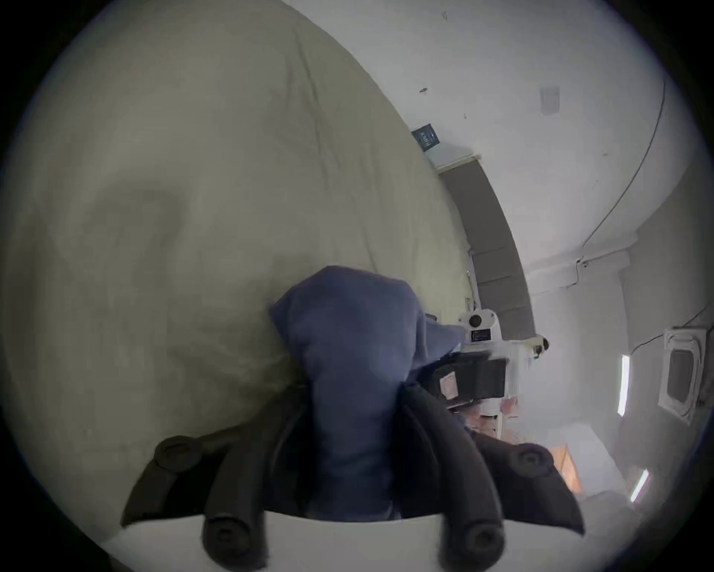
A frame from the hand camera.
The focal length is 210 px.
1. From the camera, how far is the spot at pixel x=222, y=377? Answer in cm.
About 6.5 centimeters
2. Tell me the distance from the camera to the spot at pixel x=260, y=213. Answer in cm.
About 9.0 centimeters
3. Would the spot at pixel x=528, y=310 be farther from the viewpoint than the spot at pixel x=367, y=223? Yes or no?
Yes
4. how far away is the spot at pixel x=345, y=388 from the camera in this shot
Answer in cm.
About 7.8 centimeters
